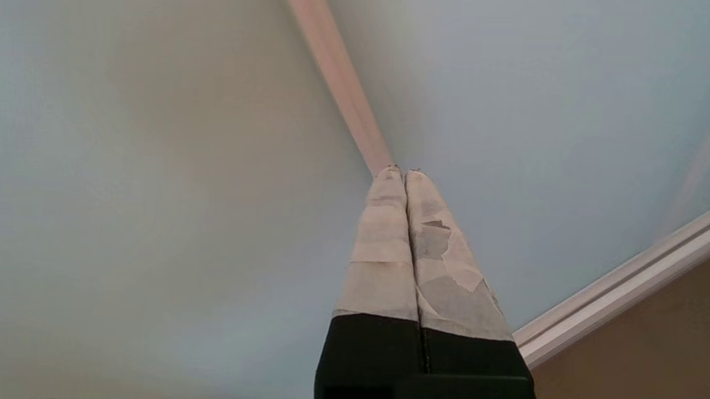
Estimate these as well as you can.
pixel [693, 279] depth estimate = 84.5 cm
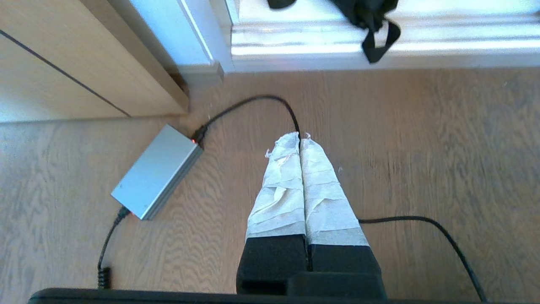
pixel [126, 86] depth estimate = 56.3 cm
